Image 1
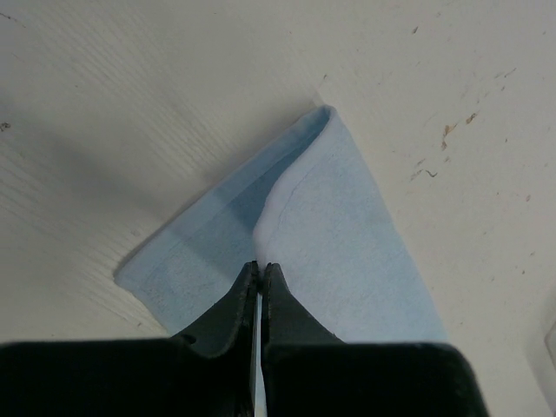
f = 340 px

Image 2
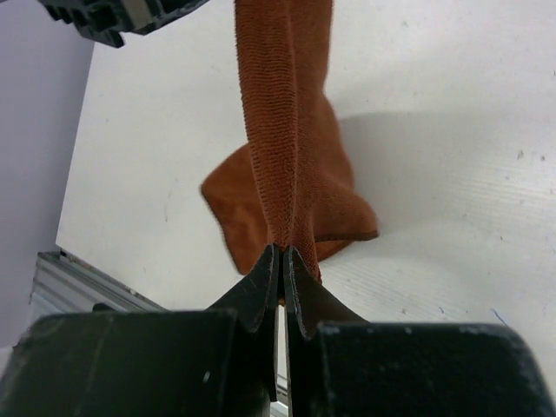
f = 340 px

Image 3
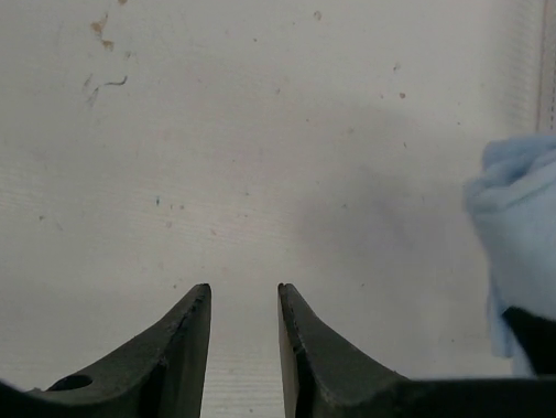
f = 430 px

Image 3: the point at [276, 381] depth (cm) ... 33.7
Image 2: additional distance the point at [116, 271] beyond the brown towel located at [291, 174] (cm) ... 37.9
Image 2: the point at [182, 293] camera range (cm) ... 44.0
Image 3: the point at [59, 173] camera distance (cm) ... 28.9
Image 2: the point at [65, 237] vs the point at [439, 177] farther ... point at [65, 237]
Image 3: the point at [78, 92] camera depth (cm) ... 29.9
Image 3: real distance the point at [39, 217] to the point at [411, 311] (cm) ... 31.6
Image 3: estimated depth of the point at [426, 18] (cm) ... 42.9
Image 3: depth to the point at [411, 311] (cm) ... 39.3
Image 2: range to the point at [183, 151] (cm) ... 45.3
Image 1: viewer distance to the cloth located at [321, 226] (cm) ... 25.7
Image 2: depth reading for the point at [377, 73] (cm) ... 32.9
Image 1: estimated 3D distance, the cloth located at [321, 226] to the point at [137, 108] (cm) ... 14.8
